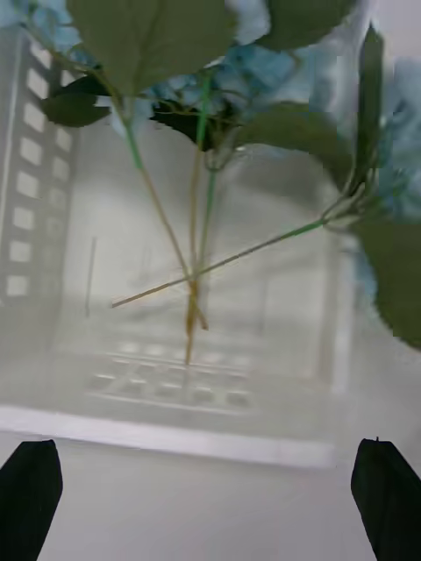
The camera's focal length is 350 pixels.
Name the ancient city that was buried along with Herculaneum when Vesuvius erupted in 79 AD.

Pompeii

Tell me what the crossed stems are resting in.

a white plastic basket

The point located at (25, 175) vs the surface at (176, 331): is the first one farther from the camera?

no

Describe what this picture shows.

Light blue, artificial-looking flowers with green leaves lie with their stems crossed in a white plastic basket on a pale surface, with two dark gripper tips at the lower edges.

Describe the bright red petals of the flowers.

The flowers' petals are actually light blue, not red.

